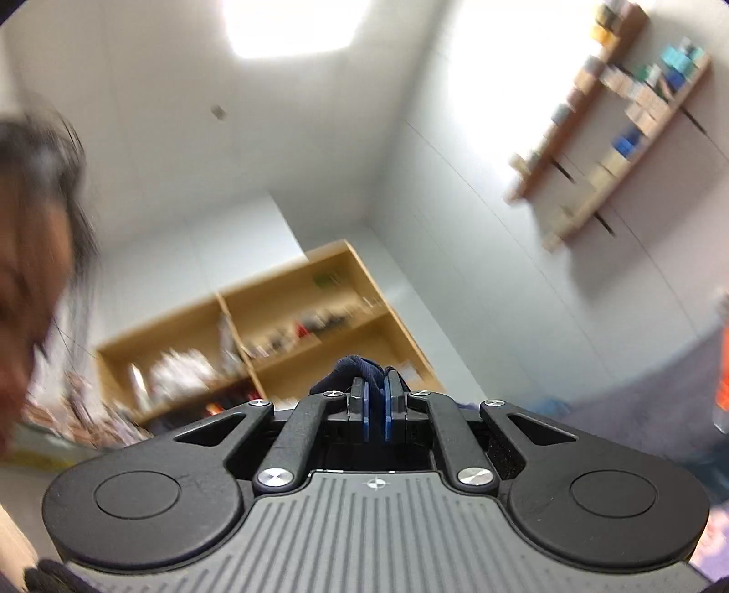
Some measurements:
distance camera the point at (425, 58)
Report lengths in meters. 1.605 meters from the camera.
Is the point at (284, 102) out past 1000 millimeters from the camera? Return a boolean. True
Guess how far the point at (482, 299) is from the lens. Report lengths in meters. It's roughly 2.122 meters from the lens.
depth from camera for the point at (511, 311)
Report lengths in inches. Roughly 76.1 inches from the viewpoint.
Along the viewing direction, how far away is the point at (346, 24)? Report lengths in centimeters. 122.2 centimeters, roughly.
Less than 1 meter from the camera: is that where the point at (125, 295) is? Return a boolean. False
